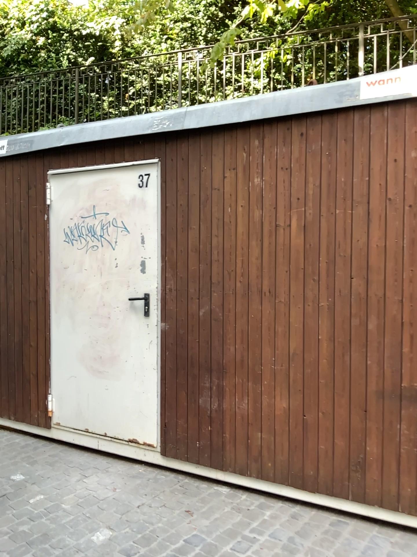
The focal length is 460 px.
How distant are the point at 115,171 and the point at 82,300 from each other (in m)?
0.99

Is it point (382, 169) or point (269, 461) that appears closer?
point (382, 169)

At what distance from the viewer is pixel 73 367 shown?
3570mm

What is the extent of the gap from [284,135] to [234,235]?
2.18 ft

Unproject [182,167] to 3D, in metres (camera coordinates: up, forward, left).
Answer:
(0.72, 3.07, 0.18)

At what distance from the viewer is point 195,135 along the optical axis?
9.94 feet

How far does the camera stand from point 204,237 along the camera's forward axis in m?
3.00

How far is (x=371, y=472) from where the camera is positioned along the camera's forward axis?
256 centimetres

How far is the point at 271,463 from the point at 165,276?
1.37 meters

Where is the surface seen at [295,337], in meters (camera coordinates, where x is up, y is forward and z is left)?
(-0.36, 2.74, -0.51)

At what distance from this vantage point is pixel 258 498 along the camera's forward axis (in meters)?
2.85

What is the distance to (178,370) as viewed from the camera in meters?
3.13

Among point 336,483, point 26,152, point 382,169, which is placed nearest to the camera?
point 382,169

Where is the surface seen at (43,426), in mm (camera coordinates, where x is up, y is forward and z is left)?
(-1213, 3758, 1348)

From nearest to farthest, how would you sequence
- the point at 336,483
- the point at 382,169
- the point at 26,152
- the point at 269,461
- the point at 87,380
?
1. the point at 382,169
2. the point at 336,483
3. the point at 269,461
4. the point at 87,380
5. the point at 26,152

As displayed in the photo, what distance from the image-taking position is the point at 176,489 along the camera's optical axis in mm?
2945

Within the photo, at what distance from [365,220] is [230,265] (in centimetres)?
85

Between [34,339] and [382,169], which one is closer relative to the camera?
[382,169]

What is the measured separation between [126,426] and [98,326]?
2.48 feet

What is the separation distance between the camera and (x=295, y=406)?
2.75m

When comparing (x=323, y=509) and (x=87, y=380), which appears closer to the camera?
(x=323, y=509)

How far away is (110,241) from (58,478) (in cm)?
165

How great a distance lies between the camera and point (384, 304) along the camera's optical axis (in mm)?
2494
